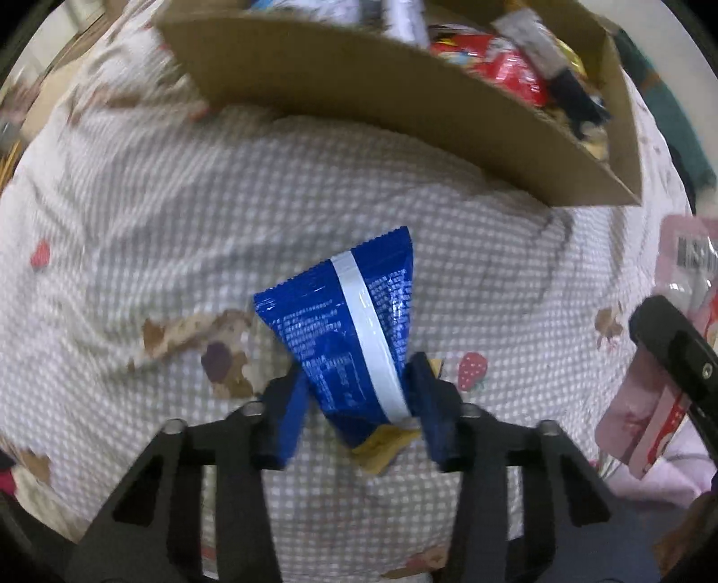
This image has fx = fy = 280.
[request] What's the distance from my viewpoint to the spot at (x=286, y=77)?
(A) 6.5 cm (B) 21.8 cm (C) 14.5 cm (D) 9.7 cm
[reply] D
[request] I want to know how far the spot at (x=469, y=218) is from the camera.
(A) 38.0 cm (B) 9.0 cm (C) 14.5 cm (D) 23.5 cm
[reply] C
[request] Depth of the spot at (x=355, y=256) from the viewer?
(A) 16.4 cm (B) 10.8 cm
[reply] B
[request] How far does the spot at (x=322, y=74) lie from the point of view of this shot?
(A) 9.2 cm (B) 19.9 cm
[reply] A
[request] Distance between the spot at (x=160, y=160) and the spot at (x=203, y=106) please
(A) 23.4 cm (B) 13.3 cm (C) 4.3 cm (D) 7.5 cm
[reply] C
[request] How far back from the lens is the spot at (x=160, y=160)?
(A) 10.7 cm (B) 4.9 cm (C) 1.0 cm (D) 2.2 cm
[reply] A
